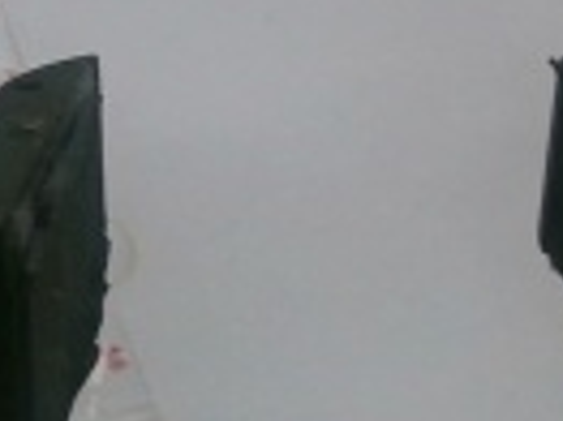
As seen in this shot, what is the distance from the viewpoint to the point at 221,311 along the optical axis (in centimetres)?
26.5

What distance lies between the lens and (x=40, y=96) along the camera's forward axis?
92 mm

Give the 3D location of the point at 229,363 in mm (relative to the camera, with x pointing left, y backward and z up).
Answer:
(14, -256, -40)

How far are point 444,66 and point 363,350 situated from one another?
135 mm

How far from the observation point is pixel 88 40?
31.9 cm

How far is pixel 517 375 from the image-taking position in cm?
27.6

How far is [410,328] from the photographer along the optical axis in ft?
0.91

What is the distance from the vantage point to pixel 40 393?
77mm

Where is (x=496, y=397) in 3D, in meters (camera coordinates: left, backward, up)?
(-0.059, -0.270, -0.051)

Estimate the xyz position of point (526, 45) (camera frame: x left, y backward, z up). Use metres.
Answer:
(-0.098, -0.377, 0.067)

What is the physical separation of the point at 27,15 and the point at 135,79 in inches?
1.85

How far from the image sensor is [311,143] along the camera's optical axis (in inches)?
12.37

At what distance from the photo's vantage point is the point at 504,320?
0.943ft

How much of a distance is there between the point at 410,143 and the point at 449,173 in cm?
1.7

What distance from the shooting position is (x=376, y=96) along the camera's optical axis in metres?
0.34

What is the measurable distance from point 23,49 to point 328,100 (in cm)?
10.7

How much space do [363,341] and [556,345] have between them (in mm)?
60
